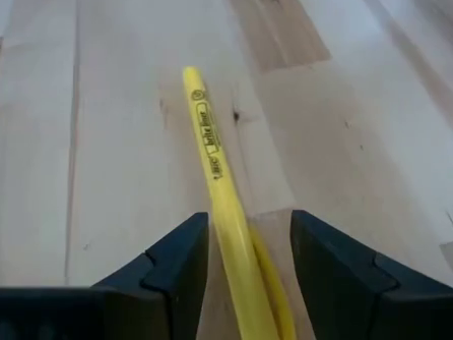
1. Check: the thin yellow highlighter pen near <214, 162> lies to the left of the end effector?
Yes
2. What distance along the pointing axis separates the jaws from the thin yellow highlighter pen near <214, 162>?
~3.0cm
